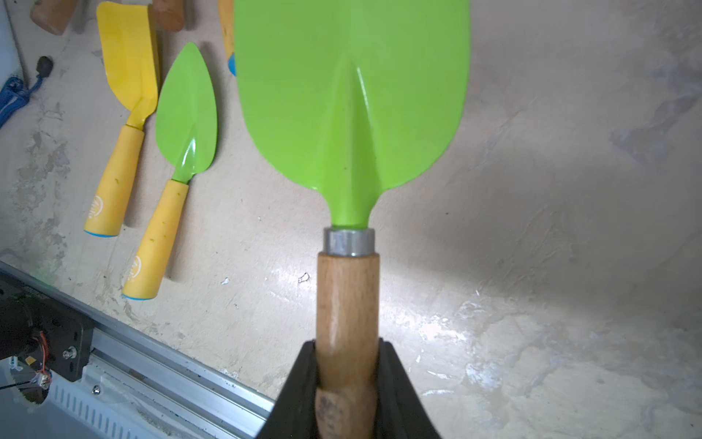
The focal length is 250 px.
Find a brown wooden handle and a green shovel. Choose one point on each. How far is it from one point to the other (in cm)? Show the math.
Brown wooden handle: pixel (347, 276), depth ≈ 7.7 cm
Green shovel: pixel (186, 110), depth ≈ 22.7 cm
Difference in the image plane ≈ 18.3 cm
Depth difference = 22.7 − 7.7 = 15.0 cm
Straight-line distance = √(difference in the image plane² + depth difference²) = √(18.3² + 15.0²) = 23.7 cm
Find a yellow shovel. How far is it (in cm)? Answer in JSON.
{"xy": [125, 22], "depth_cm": 23.0}
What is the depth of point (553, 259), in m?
0.16
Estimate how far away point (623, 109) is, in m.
0.15
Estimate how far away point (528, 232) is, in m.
0.17
